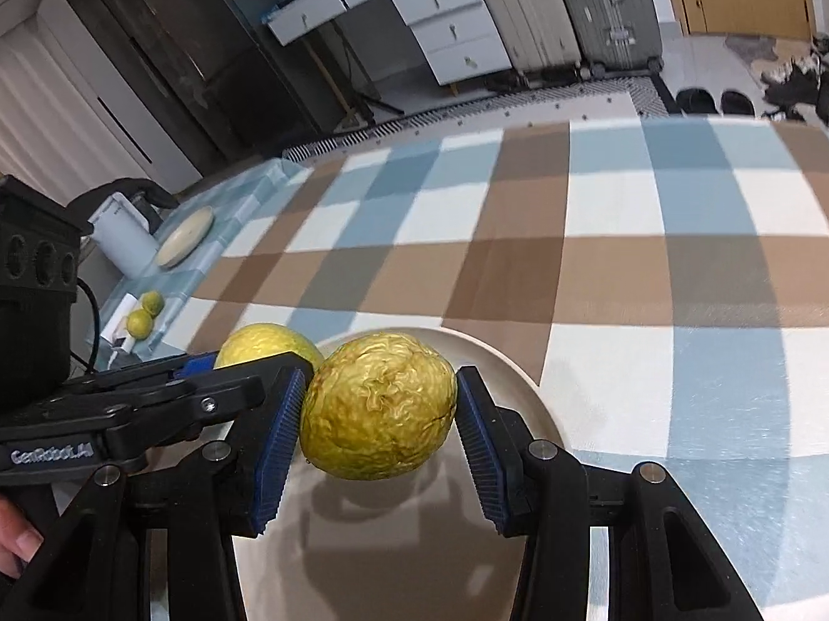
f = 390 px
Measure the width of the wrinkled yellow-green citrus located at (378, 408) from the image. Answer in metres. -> 0.044 metres
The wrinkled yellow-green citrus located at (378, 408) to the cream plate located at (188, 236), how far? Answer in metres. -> 0.889 metres
